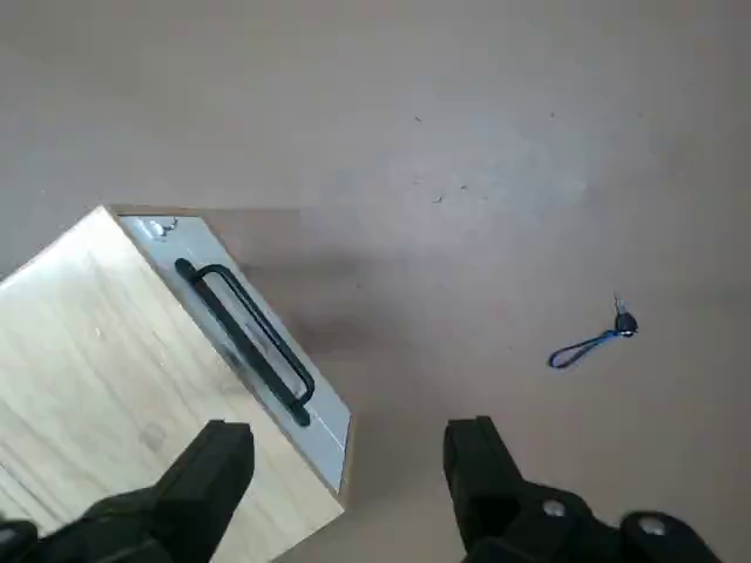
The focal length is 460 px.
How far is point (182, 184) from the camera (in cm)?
57.8
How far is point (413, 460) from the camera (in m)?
0.63
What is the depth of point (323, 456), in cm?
44.5
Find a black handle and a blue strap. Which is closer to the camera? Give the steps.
Black handle: pixel (194, 276), depth ≈ 43.1 cm
Blue strap: pixel (584, 346), depth ≈ 60.6 cm
Compare the depths: 43.1 < 60.6
Answer: black handle
